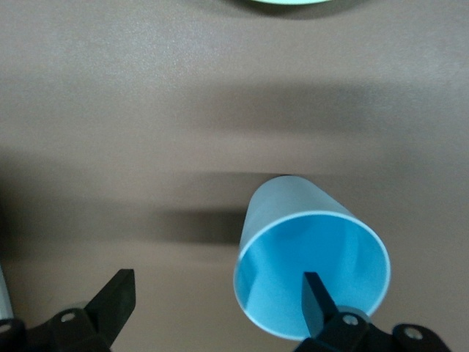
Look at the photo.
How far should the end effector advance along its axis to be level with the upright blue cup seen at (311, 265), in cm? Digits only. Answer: 3.4
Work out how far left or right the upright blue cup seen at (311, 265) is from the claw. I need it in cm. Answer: 6.2 right
